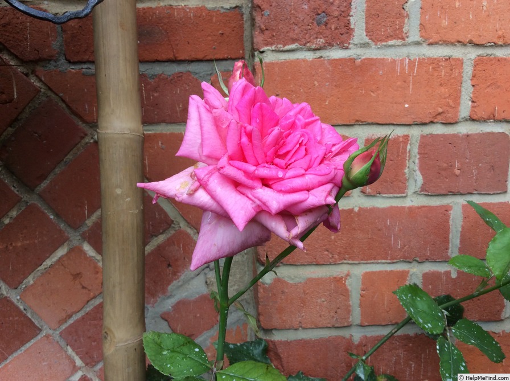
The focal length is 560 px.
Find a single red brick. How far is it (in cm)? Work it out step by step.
Pixel: (371, 88)
Opposite edges: (266, 83), (459, 93)
Size in the image = √((459 − 266)² + (93 − 83)²) = 193 px
Actual size ≈ 17.7 cm
Depth = focal length × actual size ÷ size in the image = 560 × 17.7 ÷ 193 = 51.4 cm
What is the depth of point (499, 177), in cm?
53.0
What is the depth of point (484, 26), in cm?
50.5
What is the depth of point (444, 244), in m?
0.539
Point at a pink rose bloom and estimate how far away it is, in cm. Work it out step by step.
Pixel: (255, 169)
Opposite edges: (139, 185), (356, 146)
Size in the image = √((356 − 139)² + (185 − 146)²) = 220 px
Actual size ≈ 12.7 cm
Depth = focal length × actual size ÷ size in the image = 560 × 12.7 ÷ 220 = 32.3 cm
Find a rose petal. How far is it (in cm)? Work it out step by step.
Pixel: (225, 239)
Opposite edges: (194, 247), (266, 229)
Size in the image = √((266 − 194)² + (247 − 229)²) = 74 px
Actual size ≈ 4.3 cm
Depth = focal length × actual size ÷ size in the image = 560 × 4.3 ÷ 74 = 32.5 cm
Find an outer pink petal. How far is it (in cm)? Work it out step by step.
Pixel: (184, 191)
Opposite edges: (138, 183), (226, 213)
Size in the image = √((226 − 138)² + (213 − 183)²) = 93 px
Actual size ≈ 5.3 cm
Depth = focal length × actual size ÷ size in the image = 560 × 5.3 ÷ 93 = 31.9 cm
